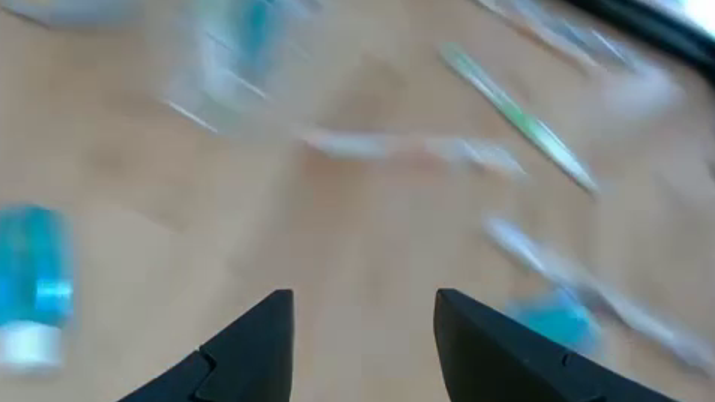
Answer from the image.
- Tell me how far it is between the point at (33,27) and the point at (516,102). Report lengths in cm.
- 42.3 centimeters.
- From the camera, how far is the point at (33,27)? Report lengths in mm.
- 340 millimeters.
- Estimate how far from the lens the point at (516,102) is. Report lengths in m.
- 0.495 meters.
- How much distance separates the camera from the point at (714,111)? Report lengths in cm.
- 62.4 centimeters.
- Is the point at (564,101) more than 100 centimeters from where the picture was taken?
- No.
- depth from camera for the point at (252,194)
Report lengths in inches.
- 13.0 inches.
